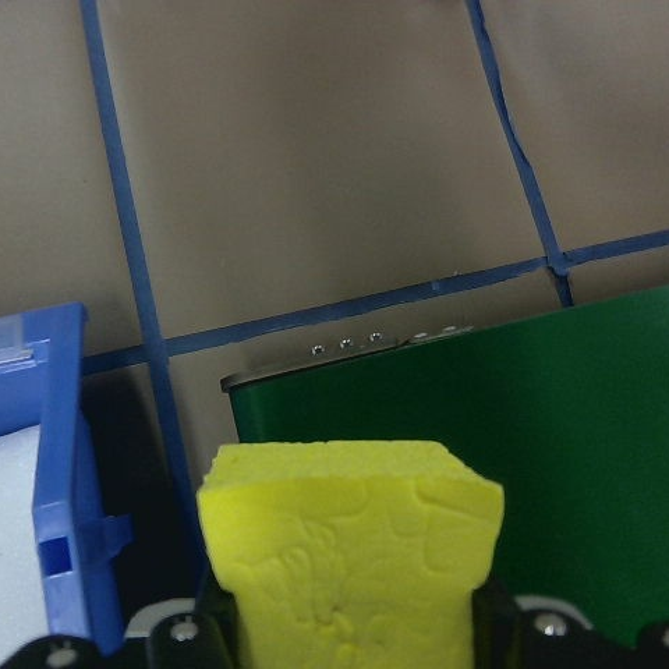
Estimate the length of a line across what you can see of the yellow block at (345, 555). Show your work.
Actual size ≈ 5.6 cm
Edge pixels: (209, 555), (491, 555)
Size in pixels = 491 − 209 = 282 px
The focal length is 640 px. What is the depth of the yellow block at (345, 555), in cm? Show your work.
Depth = focal length × actual size / size in pixels = 640 × 5.6 / 282 = 12.7 cm
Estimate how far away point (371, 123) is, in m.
0.396
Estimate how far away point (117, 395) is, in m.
0.344
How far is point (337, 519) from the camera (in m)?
0.129
